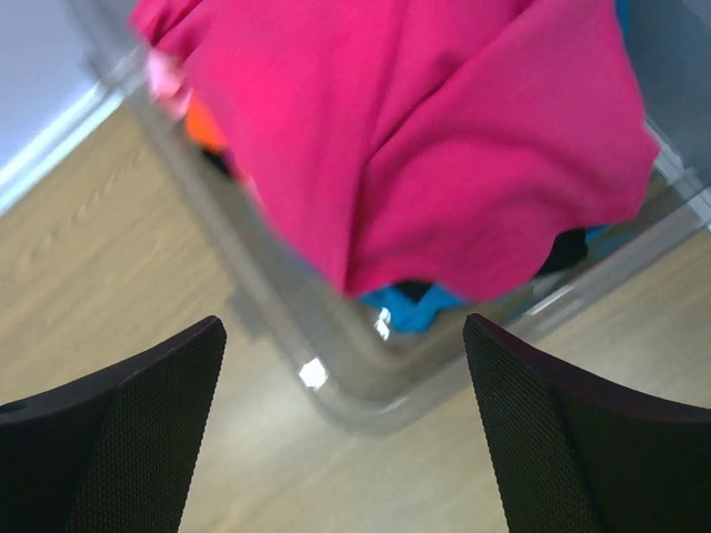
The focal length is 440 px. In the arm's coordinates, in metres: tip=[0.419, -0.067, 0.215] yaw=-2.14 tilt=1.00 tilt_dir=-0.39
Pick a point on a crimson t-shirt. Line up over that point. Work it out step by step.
Crimson t-shirt: pixel (444, 144)
Where the gripper would land: (411, 319)
Error right in the image ≈ 0.033 m
Error up in the image ≈ 0.075 m
Image right, in the arm's axes = (cos(yaw), sin(yaw)) = (cos(-2.14), sin(-2.14)) = (-0.539, -0.842)
Image up, in the arm's axes = (-sin(yaw), cos(yaw)) = (0.842, -0.539)
Move = error right × image right + error up × image up = 0.033 × (-0.539, -0.842) + 0.075 × (0.842, -0.539) = (0.045, -0.068) m
New position = tip + move = (0.419, -0.067) + (0.045, -0.068) = (0.464, -0.135) m
Distance to move = √(0.045² + (-0.068)²) = 0.082 m
Lined up already (within 0.02 m)? 0.082 ≥ 0.02, so no
